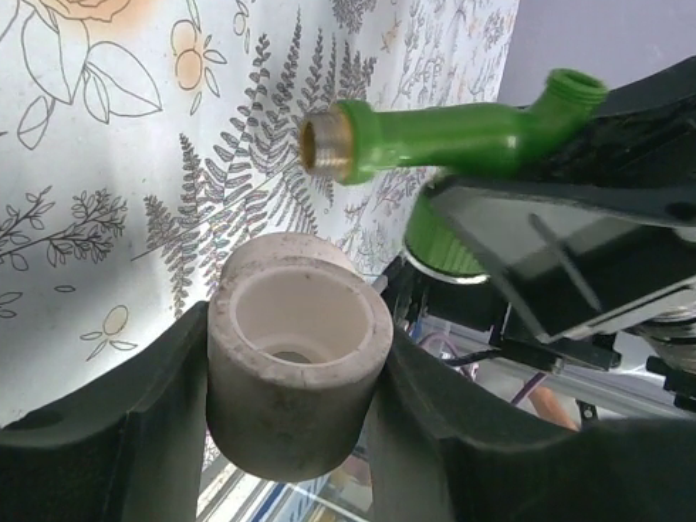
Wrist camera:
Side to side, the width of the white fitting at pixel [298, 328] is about 1.3 in.
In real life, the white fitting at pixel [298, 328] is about 1.9 in long.
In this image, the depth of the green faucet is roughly 6.7 in.
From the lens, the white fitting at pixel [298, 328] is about 4.8 in away.
